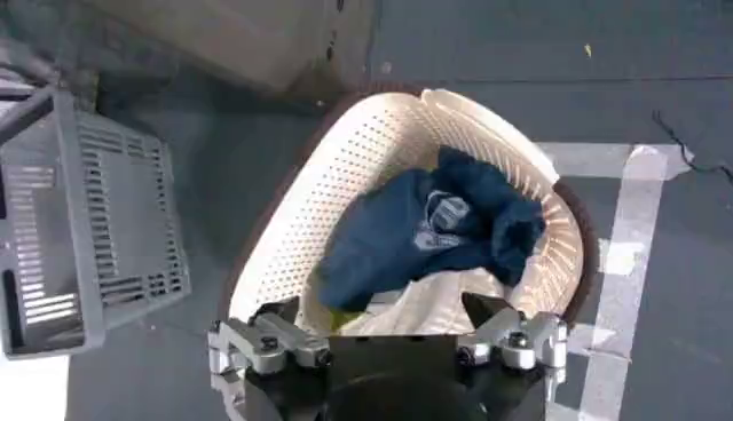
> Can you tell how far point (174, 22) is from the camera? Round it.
~0.32m
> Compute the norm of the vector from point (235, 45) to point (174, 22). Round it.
~0.07m
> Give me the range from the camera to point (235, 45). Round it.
~0.38m
